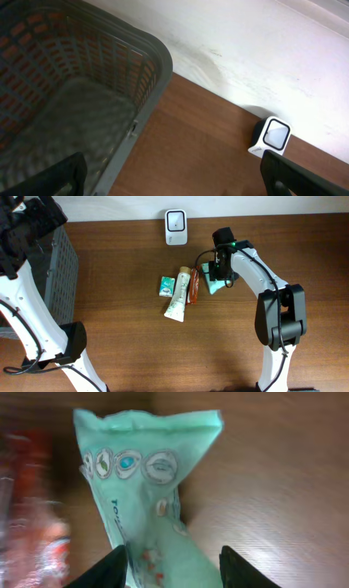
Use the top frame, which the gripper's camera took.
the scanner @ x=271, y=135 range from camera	21.5 inches
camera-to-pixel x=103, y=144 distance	18.4 inches
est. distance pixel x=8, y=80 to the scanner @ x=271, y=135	26.6 inches
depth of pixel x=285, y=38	15.0 inches
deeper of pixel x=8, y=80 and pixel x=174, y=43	Pixel x=174, y=43
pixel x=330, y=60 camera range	14.9 inches
